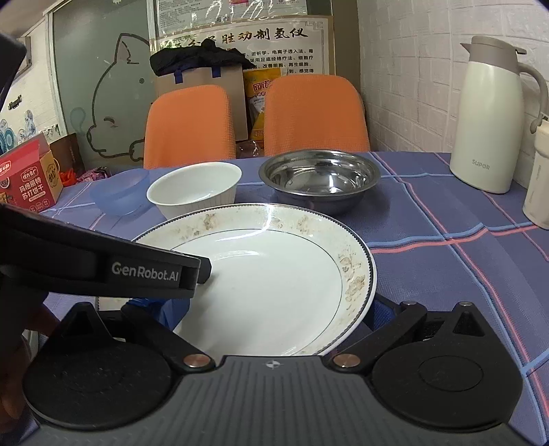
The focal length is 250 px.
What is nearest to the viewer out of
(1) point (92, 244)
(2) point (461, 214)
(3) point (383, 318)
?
(1) point (92, 244)

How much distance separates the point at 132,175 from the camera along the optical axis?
0.37 metres

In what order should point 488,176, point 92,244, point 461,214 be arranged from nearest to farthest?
point 92,244
point 461,214
point 488,176

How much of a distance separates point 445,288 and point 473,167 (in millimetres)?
264

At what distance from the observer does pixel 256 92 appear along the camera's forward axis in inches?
44.00

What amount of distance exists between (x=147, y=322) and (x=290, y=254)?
123mm

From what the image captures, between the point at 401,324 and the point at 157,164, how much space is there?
96.4cm

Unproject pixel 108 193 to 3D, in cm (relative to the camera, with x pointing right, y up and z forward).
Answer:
(-25.7, 4.7, 33.4)

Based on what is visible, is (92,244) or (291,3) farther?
(291,3)

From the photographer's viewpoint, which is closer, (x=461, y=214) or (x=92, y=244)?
(x=92, y=244)

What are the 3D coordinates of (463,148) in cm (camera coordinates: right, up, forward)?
(31.5, 12.5, 32.8)

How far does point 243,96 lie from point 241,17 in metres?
0.48

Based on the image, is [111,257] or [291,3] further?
[291,3]

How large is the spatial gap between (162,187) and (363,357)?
31.1 cm

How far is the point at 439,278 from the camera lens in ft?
0.62

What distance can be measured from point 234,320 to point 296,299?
1.56 inches

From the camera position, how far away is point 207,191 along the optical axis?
0.34 m

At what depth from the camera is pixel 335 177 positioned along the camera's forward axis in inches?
12.67

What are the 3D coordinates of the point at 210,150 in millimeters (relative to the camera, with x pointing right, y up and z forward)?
(-218, 249, 830)

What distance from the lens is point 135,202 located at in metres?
0.33

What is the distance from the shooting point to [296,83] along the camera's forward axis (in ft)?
2.67

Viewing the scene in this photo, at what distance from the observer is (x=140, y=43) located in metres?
1.03

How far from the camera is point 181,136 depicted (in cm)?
83.5
